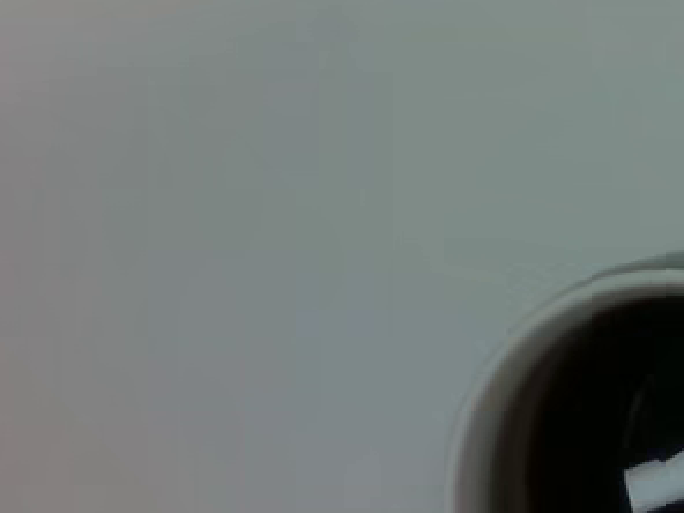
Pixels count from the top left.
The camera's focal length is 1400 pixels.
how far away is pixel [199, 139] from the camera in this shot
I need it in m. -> Somewhere near 0.38 m.
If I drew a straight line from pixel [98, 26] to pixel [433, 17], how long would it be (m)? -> roughly 0.10 m
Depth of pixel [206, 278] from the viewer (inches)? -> 15 in, roughly.
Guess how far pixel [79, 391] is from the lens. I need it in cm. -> Roughly 39 cm from the viewpoint.
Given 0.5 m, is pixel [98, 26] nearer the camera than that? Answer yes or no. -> yes
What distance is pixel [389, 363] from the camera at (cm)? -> 35 cm, roughly.
